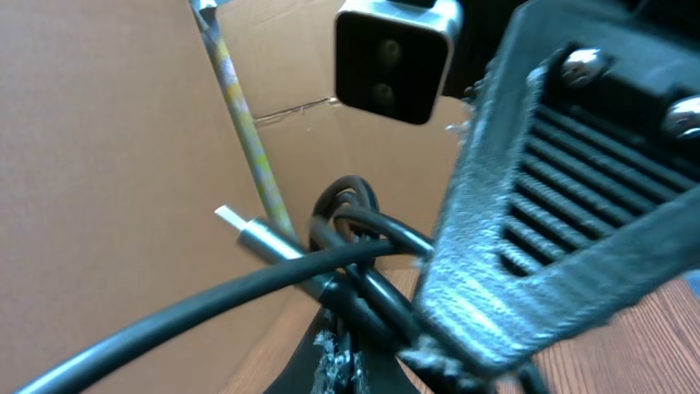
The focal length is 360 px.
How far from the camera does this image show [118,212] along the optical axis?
1.833 feet

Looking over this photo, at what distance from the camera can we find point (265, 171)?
2.943 ft

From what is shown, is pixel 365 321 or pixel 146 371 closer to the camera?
pixel 365 321

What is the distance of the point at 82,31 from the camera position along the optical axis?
53.7 centimetres

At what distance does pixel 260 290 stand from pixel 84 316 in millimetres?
584

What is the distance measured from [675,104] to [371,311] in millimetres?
72

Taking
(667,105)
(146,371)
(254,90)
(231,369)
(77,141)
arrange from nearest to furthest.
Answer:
(667,105)
(77,141)
(146,371)
(231,369)
(254,90)

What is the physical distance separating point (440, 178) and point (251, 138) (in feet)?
1.50

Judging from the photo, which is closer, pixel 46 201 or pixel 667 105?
pixel 667 105

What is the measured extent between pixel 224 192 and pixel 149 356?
1.099ft

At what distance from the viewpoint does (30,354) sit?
445 millimetres

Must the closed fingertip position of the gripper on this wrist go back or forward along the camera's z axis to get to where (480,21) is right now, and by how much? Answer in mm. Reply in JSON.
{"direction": "forward", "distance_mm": 24}

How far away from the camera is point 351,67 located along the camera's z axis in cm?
13.5

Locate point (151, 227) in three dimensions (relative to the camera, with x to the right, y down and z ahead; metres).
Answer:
(-0.341, 0.051, 0.605)

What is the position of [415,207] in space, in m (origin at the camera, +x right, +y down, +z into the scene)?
(0.143, 0.022, 0.793)

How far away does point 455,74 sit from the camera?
5.33 inches

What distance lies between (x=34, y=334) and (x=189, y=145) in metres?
0.38

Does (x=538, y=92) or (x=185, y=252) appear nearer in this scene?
(x=538, y=92)

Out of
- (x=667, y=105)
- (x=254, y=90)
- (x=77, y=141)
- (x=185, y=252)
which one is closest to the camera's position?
(x=667, y=105)

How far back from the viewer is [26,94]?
0.47 m

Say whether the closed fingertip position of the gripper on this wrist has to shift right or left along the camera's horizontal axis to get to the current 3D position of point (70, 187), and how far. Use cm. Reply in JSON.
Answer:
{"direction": "left", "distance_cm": 40.0}

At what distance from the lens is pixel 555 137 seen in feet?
0.22

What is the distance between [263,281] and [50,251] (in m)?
0.56

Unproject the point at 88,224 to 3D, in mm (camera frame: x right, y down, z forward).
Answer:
(-387, 40, 518)

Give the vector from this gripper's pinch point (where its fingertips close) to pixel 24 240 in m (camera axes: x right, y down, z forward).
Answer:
(-0.417, 0.021, 0.356)

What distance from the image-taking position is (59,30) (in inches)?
20.02

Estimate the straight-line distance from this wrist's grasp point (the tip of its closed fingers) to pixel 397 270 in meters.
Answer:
0.82
